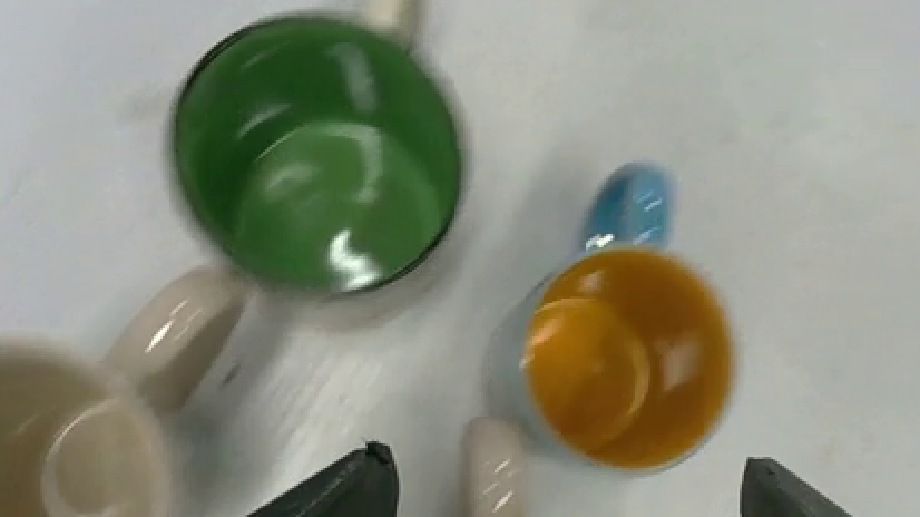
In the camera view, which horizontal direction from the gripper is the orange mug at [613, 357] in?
Right.
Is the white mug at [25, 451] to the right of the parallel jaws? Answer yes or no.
No.
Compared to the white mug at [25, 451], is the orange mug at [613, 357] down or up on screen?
Up.
